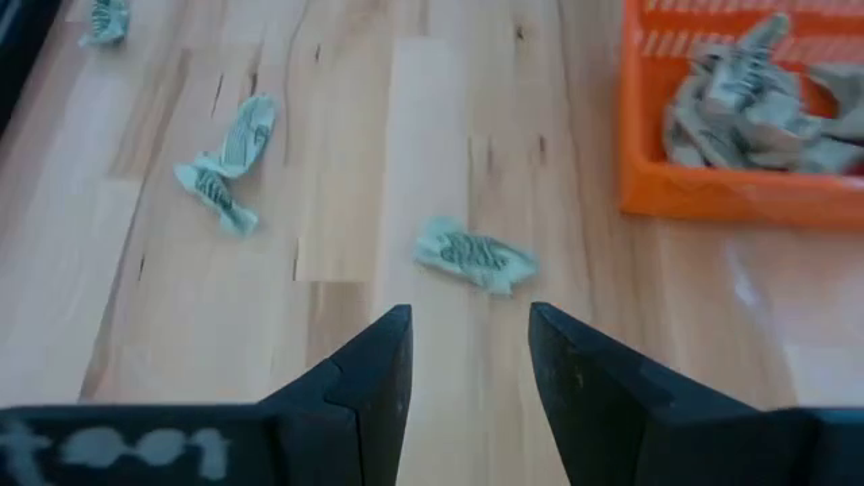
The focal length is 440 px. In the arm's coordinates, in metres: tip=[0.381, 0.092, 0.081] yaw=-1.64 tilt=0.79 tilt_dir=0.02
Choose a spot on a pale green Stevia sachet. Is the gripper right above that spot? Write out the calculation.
Pale green Stevia sachet: at (469, 255)
Going straight down, the gripper lands at: (477, 376)
Error right in the picture: about -0.001 m
Error up in the picture: about 0.050 m
Picture right, in the arm's axes = (cos(yaw), sin(yaw)) = (cos(-1.64), sin(-1.64)) = (-0.069, -0.998)
Picture up, in the arm's axes = (-sin(yaw), cos(yaw)) = (0.998, -0.069)
Move = error right * picture right + error up * picture up = -0.001 * (-0.069, -0.998) + 0.050 * (0.998, -0.069) = (0.050, -0.002) m
Goal = tip + move = (0.381, 0.092) + (0.050, -0.002) = (0.431, 0.090) m
Distance to move = sqrt(0.050^2 + (-0.002)^2) = 0.050 m
Lined up (within 0.02 m)? 0.050 >= 0.02, so no
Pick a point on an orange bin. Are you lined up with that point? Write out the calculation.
Orange bin: at (672, 191)
Going straight down, the gripper lands at: (477, 376)
Error right in the picture: about 0.078 m
Error up in the picture: about 0.062 m
Picture right, in the arm's axes = (cos(yaw), sin(yaw)) = (cos(-1.64), sin(-1.64)) = (-0.069, -0.998)
Picture up, in the arm's axes = (-sin(yaw), cos(yaw)) = (0.998, -0.069)
Move = error right * picture right + error up * picture up = 0.078 * (-0.069, -0.998) + 0.062 * (0.998, -0.069) = (0.056, -0.082) m
Goal = tip + move = (0.381, 0.092) + (0.056, -0.082) = (0.437, 0.010) m
Distance to move = sqrt(0.056^2 + (-0.082)^2) = 0.099 m
Lined up (within 0.02 m)? 0.099 >= 0.02, so no
